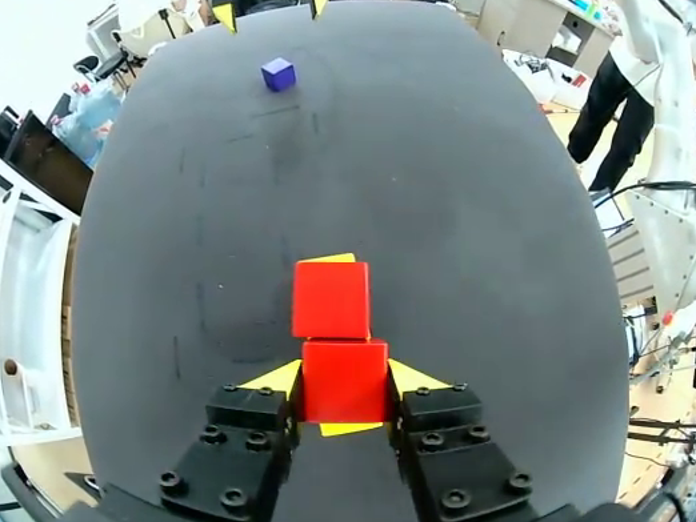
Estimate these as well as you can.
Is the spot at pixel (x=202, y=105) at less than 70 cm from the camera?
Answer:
Yes.
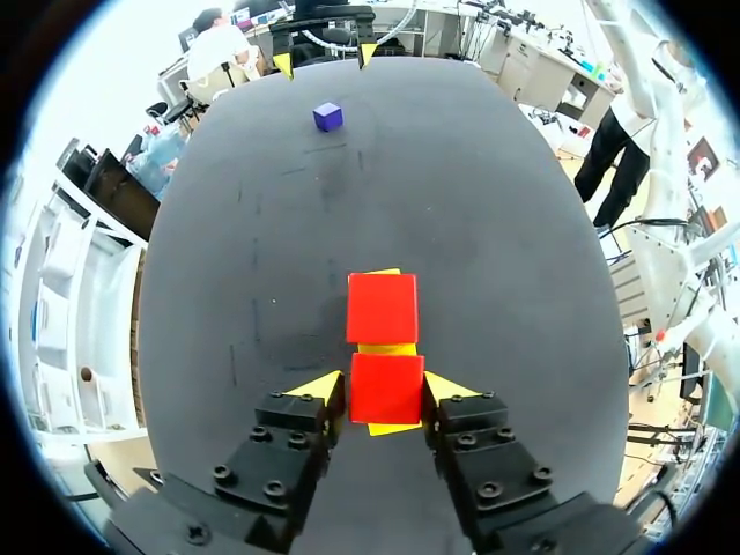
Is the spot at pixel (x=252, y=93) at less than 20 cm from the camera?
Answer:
No.
